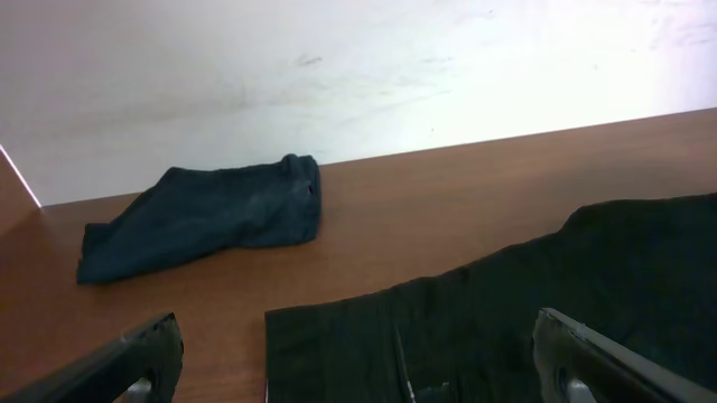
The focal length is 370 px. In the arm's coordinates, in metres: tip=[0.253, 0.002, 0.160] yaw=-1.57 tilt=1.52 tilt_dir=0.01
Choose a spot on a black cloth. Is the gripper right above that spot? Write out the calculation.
Black cloth: pixel (250, 207)
Spot straight below the gripper: below the picture
Gap right in the picture ≈ -0.159 m
Gap up in the picture ≈ 0.334 m
Picture right, in the arm's axes = (cos(yaw), sin(yaw)) = (cos(-1.57), sin(-1.57)) = (0.001, -1.000)
Picture up, in the arm's axes = (-sin(yaw), cos(yaw)) = (1.000, 0.001)
Move = gap right × picture right + gap up × picture up = -0.159 × (0.001, -1.000) + 0.334 × (1.000, 0.001) = (0.334, 0.159) m
New position = tip + move = (0.253, 0.002) + (0.334, 0.159) = (0.587, 0.161) m
Distance to move = √(0.334² + 0.159²) = 0.370 m
Lined up (within 0.02 m)? 0.370 ≥ 0.02, so no
